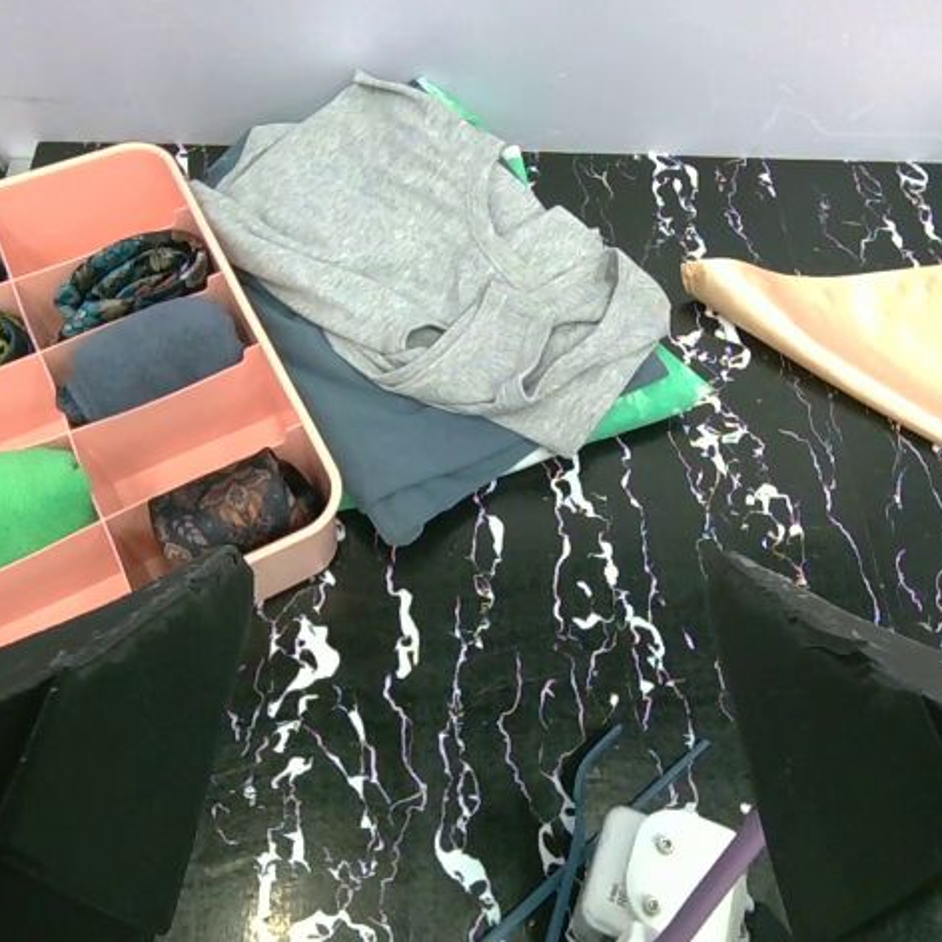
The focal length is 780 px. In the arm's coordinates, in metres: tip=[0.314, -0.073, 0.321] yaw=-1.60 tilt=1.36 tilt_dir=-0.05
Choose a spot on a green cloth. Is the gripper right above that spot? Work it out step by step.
Green cloth: at (18, 501)
Going straight down, the gripper lands at: (445, 775)
Offset right in the image ≈ -0.220 m
Offset up in the image ≈ 0.115 m
Image right, in the arm's axes = (cos(yaw), sin(yaw)) = (cos(-1.60), sin(-1.60)) = (-0.029, -1.000)
Image up, in the arm's axes = (-sin(yaw), cos(yaw)) = (1.000, -0.029)
Move = offset right × image right + offset up × image up = -0.220 × (-0.029, -1.000) + 0.115 × (1.000, -0.029) = (0.121, 0.217) m
Target = tip + move = (0.314, -0.073) + (0.121, 0.217) = (0.435, 0.144) m
Length of the move = √(0.121² + 0.217²) = 0.248 m
Lined up (within 0.02 m)? 0.248 ≥ 0.02, so no
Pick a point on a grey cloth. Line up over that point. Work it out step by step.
Grey cloth: at (475, 302)
Going straight down, the gripper lands at: (445, 775)
Offset right in the image ≈ 0.009 m
Offset up in the image ≈ 0.276 m
Image right, in the arm's axes = (cos(yaw), sin(yaw)) = (cos(-1.60), sin(-1.60)) = (-0.029, -1.000)
Image up, in the arm's axes = (-sin(yaw), cos(yaw)) = (1.000, -0.029)
Move = offset right × image right + offset up × image up = 0.009 × (-0.029, -1.000) + 0.276 × (1.000, -0.029) = (0.276, -0.017) m
Target = tip + move = (0.314, -0.073) + (0.276, -0.017) = (0.590, -0.090) m
Length of the move = √(0.276² + (-0.017)²) = 0.277 m
Lined up to begin with (within 0.02 m)? 0.277 ≥ 0.02, so no
